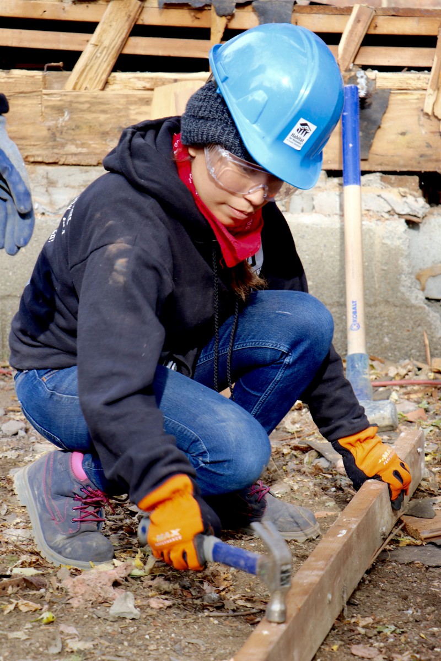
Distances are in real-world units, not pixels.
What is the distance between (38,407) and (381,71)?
340 cm

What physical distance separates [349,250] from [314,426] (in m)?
1.09

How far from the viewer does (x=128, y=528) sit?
2.38m

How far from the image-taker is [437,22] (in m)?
4.18

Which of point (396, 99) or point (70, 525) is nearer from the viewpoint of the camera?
point (70, 525)

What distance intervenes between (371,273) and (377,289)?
0.11 metres

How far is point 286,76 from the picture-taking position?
183 centimetres

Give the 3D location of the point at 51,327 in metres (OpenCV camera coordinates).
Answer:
(-0.53, -0.01, 2.09)

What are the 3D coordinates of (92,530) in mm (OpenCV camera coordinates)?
(-407, 639, 2127)

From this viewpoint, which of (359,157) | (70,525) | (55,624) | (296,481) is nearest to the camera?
(55,624)

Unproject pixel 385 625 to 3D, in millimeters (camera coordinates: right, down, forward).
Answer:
(448, 801, 1812)

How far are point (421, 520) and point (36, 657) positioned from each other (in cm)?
146

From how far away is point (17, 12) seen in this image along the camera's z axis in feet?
13.4

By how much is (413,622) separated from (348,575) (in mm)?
207

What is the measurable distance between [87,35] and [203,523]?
3637 mm

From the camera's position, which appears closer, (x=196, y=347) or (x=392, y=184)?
(x=196, y=347)

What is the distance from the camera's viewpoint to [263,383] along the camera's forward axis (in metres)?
2.31

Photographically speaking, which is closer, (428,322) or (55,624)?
(55,624)

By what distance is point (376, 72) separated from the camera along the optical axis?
4230 mm

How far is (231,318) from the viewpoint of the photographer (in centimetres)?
235

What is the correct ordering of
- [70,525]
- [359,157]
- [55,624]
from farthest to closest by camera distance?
1. [359,157]
2. [70,525]
3. [55,624]

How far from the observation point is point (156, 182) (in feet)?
6.09

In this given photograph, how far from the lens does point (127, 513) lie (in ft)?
8.20
